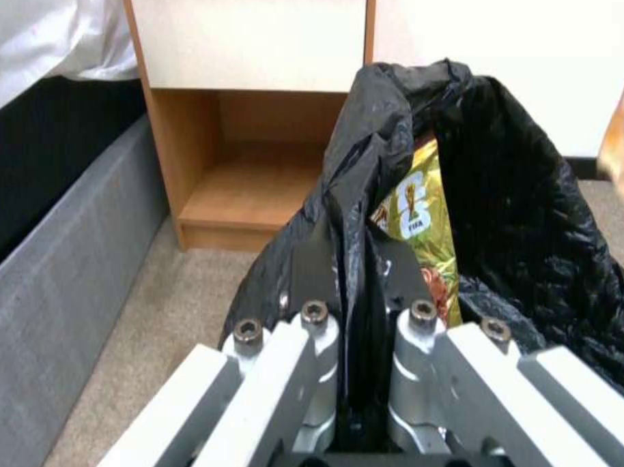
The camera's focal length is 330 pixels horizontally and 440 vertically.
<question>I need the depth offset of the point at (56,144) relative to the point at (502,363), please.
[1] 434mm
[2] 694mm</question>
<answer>[1] 434mm</answer>
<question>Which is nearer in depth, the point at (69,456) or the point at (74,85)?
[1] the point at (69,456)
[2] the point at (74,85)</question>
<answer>[1] the point at (69,456)</answer>
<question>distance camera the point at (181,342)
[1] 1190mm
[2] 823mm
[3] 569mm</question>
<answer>[3] 569mm</answer>
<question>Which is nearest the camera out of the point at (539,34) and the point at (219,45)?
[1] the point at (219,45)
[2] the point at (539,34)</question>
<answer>[1] the point at (219,45)</answer>
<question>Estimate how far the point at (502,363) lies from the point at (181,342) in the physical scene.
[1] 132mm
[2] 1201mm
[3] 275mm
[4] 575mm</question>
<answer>[4] 575mm</answer>
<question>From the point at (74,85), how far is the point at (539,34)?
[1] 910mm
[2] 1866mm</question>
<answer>[1] 910mm</answer>
